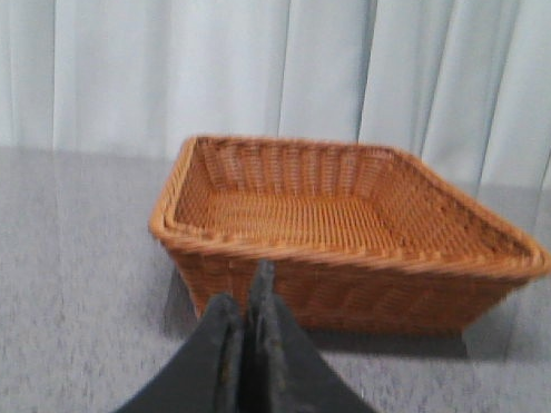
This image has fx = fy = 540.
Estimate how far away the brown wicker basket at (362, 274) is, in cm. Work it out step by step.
Real size ≈ 23.9 cm
Opposite edges: (149, 223), (548, 251)
Size in the image = √((548 − 149)² + (251 − 223)²) = 400 px
Distance = focal length × real size ÷ size in the image = 540 × 23.9 ÷ 400 = 32.3 cm
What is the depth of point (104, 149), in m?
0.79
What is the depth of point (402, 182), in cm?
54.8
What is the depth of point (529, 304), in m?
0.42
